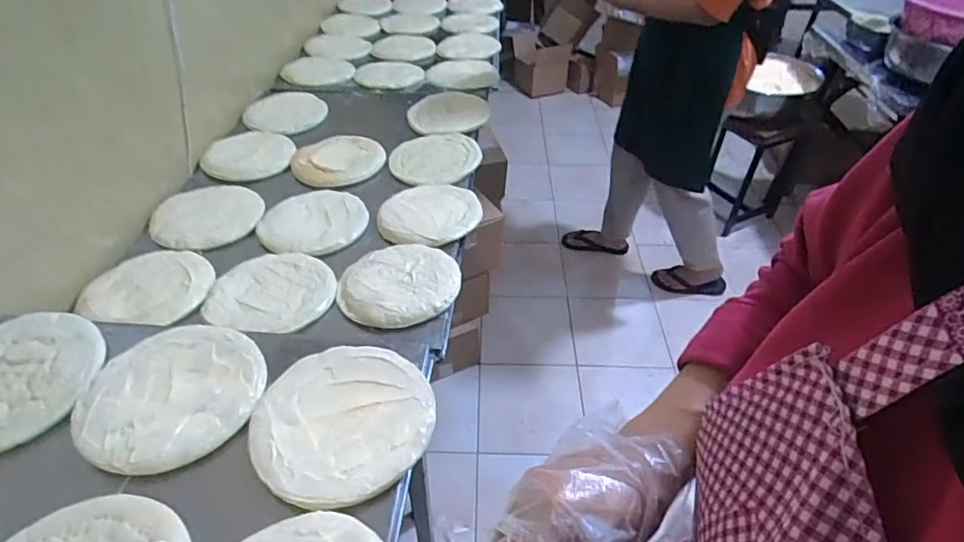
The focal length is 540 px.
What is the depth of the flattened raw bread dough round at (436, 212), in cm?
105.7
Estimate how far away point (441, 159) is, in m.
1.226
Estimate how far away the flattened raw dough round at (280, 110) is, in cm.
145.7
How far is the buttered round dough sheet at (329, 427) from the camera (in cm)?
62.1
